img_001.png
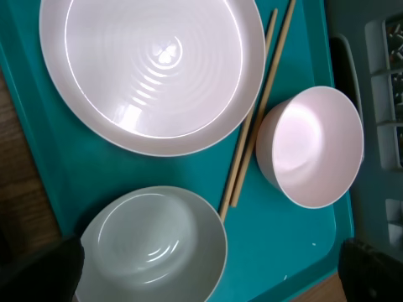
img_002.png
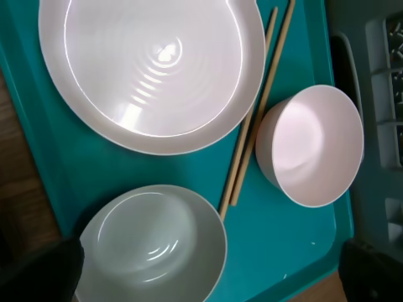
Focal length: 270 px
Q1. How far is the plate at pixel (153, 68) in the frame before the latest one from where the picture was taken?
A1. Around 24.3 cm.

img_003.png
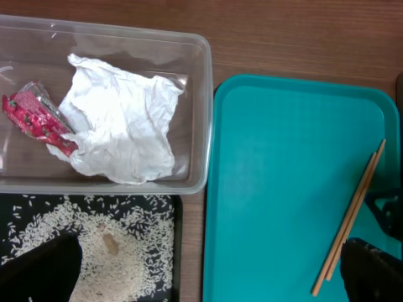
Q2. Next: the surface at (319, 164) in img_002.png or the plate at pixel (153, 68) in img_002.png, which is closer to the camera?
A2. Looks like the plate at pixel (153, 68) in img_002.png.

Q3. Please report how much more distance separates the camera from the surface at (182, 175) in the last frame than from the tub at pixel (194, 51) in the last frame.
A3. The surface at (182, 175) in the last frame sits 6.4 cm further back.

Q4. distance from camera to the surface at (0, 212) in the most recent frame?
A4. The surface at (0, 212) in the most recent frame sits about 36.5 cm away.

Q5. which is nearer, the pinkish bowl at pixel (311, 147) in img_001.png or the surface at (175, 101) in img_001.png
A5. The surface at (175, 101) in img_001.png is the nearer one.

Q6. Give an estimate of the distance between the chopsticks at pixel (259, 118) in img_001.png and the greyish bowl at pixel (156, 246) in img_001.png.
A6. Straight line: 16.5 cm.

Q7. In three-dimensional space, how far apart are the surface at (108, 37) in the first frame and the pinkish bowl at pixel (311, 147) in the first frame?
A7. roughly 23.8 cm

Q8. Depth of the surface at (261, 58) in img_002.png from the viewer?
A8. Looks like 26.0 cm.

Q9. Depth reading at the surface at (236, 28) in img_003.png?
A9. I'd estimate 43.2 cm.

